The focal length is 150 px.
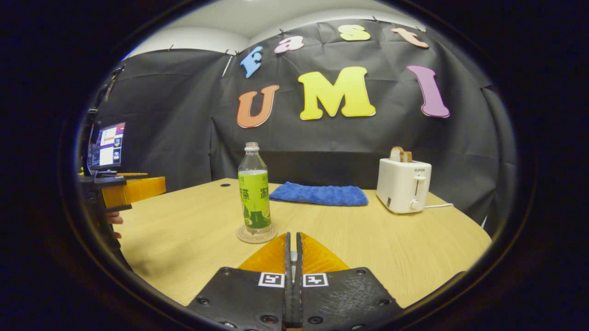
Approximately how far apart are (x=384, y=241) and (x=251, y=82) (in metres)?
1.136

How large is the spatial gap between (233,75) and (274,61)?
0.389m

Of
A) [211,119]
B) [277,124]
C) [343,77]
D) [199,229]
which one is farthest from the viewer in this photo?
[211,119]

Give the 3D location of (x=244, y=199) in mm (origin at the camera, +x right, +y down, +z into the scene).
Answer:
(-96, 64, 256)

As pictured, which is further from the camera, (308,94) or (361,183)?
(308,94)

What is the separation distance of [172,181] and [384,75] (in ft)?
4.673

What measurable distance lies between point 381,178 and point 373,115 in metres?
0.298

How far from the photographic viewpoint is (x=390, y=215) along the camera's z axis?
0.333 metres

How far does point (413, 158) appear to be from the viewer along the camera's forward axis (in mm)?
459

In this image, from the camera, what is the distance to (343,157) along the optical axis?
599 millimetres

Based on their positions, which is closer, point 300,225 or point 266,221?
point 266,221

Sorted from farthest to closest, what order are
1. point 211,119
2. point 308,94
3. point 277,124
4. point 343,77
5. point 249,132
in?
1. point 211,119
2. point 249,132
3. point 277,124
4. point 308,94
5. point 343,77

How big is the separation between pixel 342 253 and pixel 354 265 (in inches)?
1.43

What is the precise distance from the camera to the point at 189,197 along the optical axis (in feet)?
1.569

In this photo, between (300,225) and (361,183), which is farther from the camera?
(361,183)

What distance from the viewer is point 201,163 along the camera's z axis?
90.7 cm

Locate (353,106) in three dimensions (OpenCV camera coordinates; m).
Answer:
(0.250, -0.312, 0.553)

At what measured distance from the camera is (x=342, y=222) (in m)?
0.332

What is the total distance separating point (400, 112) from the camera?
0.443 metres

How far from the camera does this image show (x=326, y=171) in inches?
25.43

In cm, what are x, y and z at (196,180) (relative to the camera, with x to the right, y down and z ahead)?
(-72.1, 9.3, 88.3)

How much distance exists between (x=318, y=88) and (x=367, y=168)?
491 millimetres

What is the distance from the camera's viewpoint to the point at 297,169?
70.0 cm
